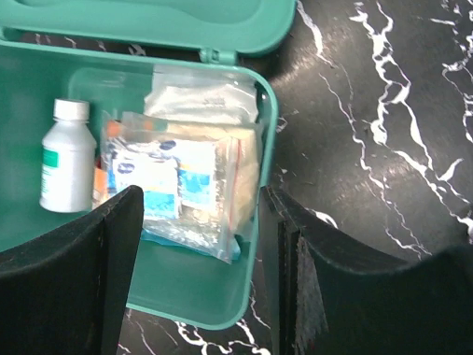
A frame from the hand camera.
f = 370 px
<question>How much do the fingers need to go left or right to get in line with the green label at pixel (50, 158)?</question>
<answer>Left by 0.137 metres</answer>
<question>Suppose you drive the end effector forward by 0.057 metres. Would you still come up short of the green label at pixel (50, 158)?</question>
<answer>Yep</answer>
